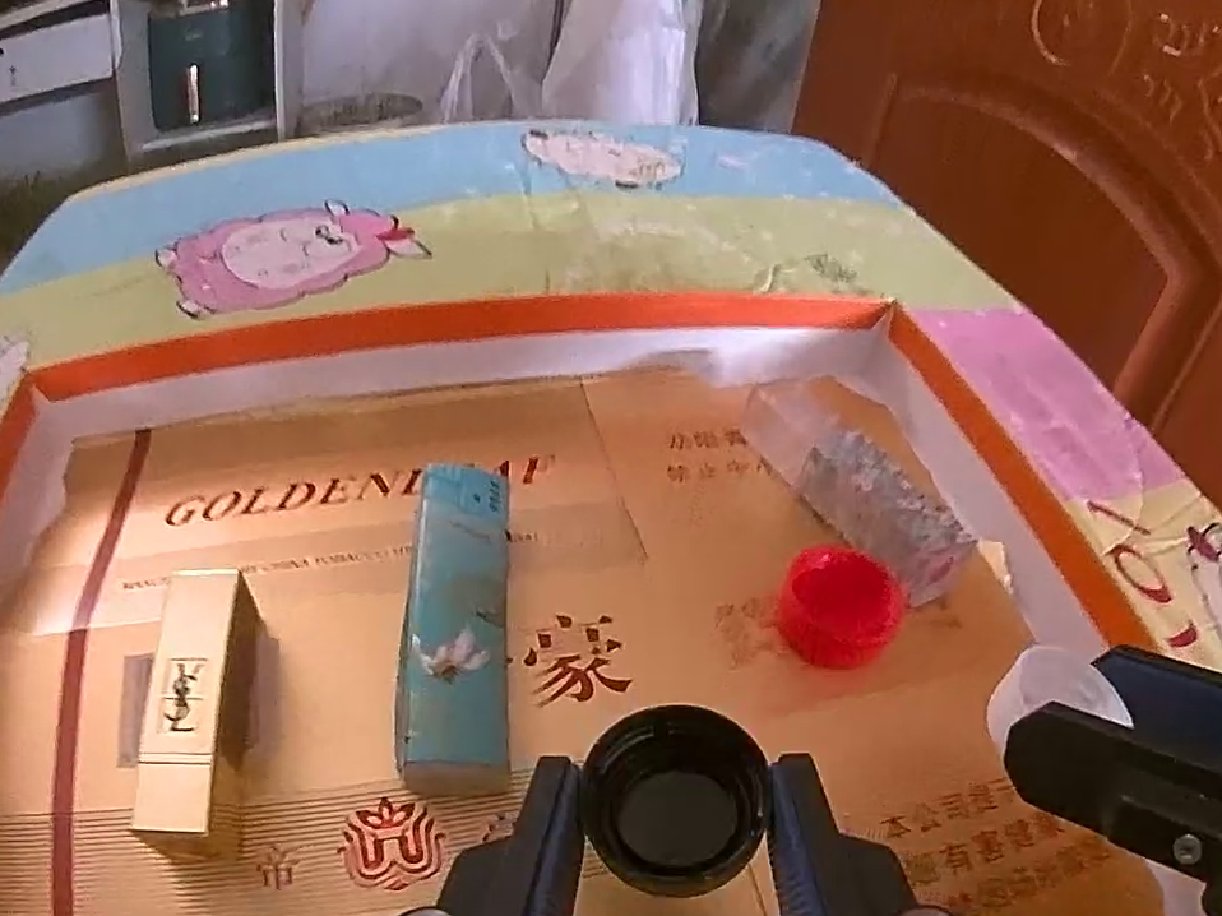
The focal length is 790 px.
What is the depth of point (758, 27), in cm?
124.3
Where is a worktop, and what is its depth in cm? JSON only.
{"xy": [458, 222], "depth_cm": 32.9}
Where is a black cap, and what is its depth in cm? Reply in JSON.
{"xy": [675, 815], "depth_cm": 12.3}
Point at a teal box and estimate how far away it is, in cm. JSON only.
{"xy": [458, 630], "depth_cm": 16.2}
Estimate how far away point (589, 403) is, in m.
0.241
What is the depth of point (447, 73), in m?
1.535
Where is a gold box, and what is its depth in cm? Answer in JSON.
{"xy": [190, 720], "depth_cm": 13.0}
